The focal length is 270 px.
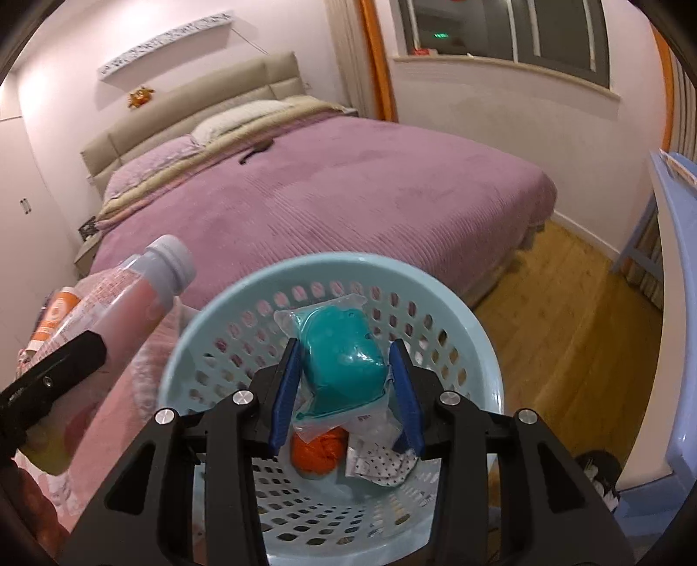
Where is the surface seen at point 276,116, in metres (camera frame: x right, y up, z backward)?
(-0.442, 1.030, -1.376)

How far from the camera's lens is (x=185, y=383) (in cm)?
19.5

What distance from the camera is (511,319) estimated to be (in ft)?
2.887

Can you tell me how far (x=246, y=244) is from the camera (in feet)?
2.005

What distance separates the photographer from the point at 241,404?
0.076m

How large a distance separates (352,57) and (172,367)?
2464 millimetres

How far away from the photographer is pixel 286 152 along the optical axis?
110.2 centimetres

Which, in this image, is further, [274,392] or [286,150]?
[286,150]

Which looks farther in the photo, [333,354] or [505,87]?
[505,87]

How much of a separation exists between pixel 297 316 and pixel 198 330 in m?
0.146

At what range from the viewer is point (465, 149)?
2.733 feet

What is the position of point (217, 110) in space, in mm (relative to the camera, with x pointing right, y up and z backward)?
(-977, 1290, -1516)

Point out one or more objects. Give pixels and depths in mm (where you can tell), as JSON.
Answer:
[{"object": "clear plastic wrapper", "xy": [344, 362]}, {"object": "bottle", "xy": [131, 288], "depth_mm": 114}, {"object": "dotted white wrapper", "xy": [384, 466], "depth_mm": 288}, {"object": "open basket", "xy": [475, 322], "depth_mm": 179}, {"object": "blue desk", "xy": [671, 270]}]

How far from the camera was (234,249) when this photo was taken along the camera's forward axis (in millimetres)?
611

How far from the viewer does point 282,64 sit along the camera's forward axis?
62.61 inches

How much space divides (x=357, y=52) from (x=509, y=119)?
131.1 centimetres

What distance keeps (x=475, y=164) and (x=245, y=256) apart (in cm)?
74.2

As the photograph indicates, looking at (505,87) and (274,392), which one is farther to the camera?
(505,87)
